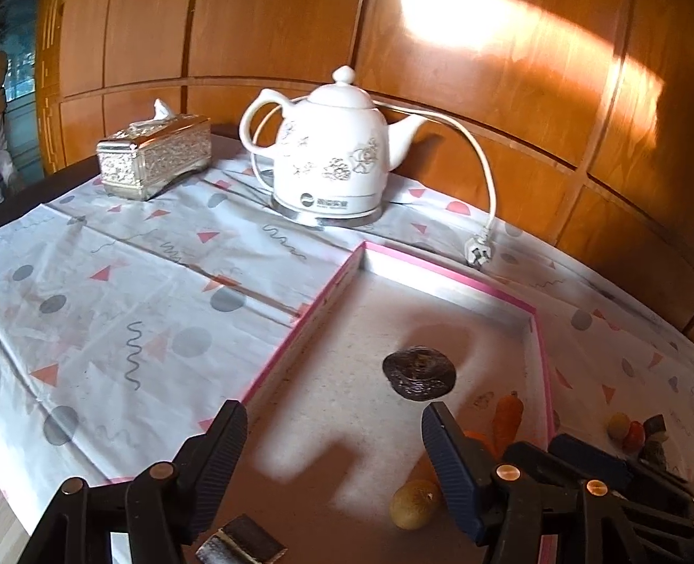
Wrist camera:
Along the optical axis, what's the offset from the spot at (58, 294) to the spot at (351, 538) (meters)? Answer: -0.100 metres.
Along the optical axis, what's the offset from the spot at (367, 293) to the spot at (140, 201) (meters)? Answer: 0.106 metres.
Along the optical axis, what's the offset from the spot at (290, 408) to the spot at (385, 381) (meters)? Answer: 0.031 metres.
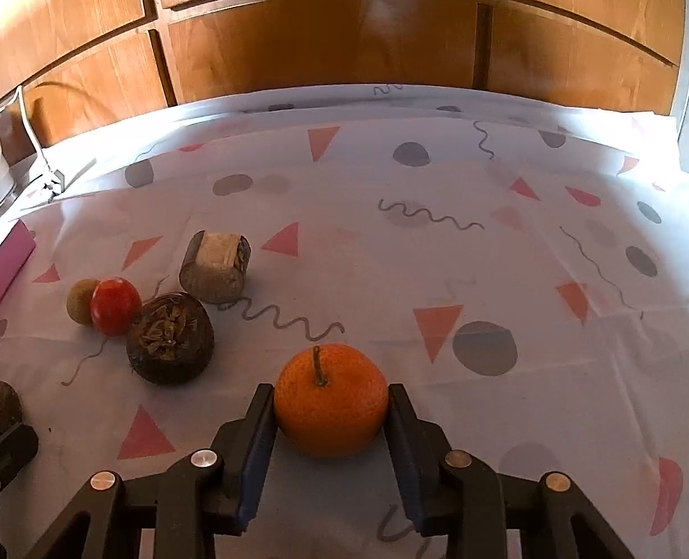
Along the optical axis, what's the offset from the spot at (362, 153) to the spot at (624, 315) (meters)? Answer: -0.112 metres.
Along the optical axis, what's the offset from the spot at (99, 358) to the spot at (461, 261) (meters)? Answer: 0.043 metres.
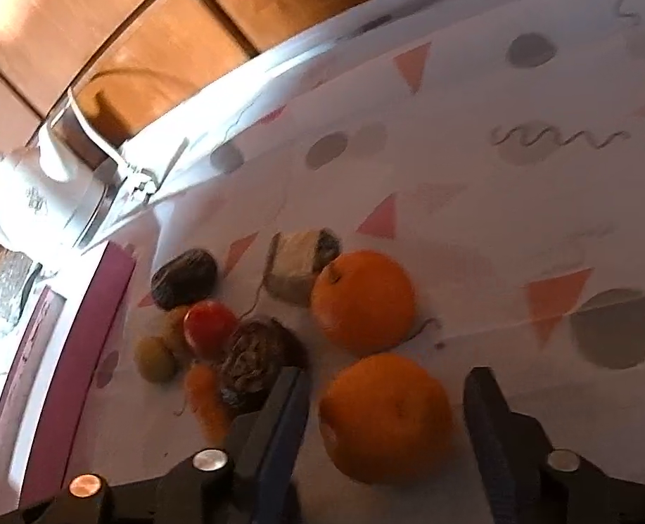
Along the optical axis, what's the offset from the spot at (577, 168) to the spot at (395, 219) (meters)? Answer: 0.046 metres.
